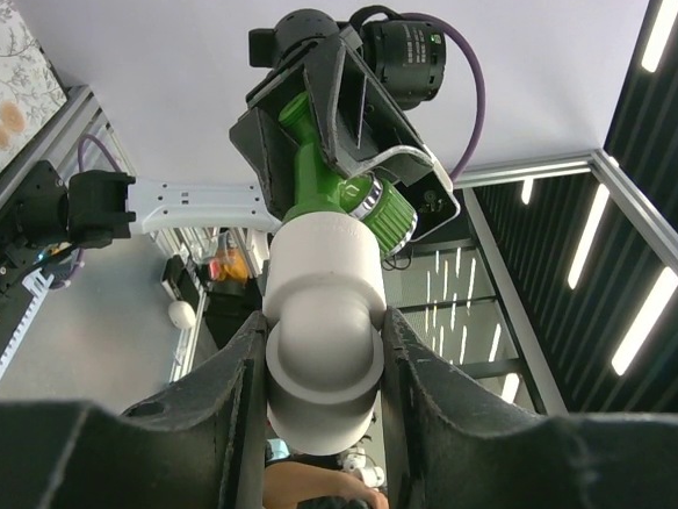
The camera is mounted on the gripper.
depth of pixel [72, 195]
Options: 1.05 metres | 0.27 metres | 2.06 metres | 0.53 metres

0.53 metres

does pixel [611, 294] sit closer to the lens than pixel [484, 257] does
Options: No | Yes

Yes

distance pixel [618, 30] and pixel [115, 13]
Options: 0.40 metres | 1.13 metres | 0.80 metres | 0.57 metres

0.80 metres

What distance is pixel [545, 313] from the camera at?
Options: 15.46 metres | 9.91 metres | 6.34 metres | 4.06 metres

4.06 metres

